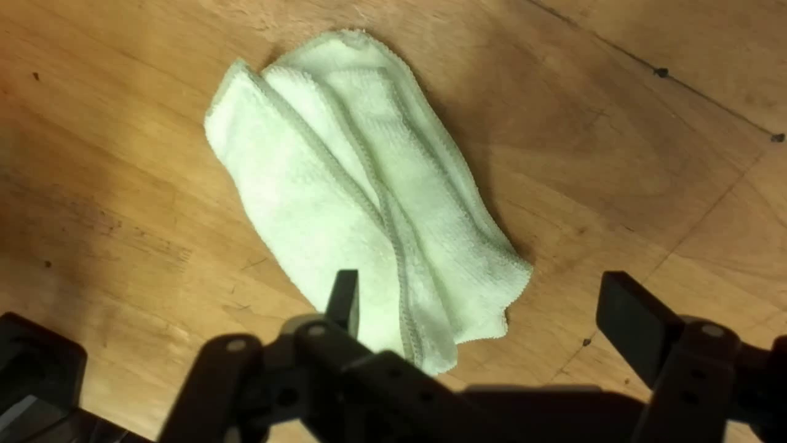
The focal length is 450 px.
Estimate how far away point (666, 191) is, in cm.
24.6
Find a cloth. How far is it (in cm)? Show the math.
Pixel: (334, 146)
Endpoints: (277, 60), (456, 351)
Apparent size = sqrt((456 - 277)**2 + (351 - 60)**2) = 342 px
Actual size ~ 18.1 cm
Depth = focal length * actual size / apparent size = 450 * 18.1 / 342 = 23.8 cm
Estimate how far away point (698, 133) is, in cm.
23.2
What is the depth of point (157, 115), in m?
0.276
